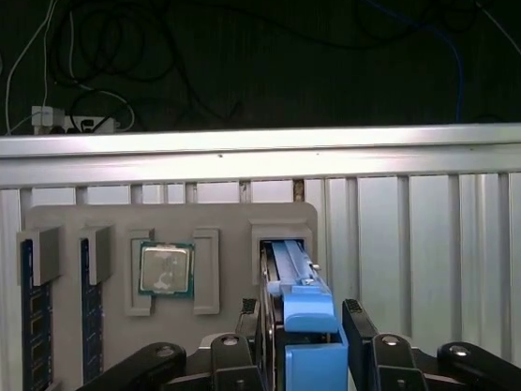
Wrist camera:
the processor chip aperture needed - 1.4 inches
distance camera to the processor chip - 10.0 inches
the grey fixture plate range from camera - 10.3 inches
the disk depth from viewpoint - 5.5 inches
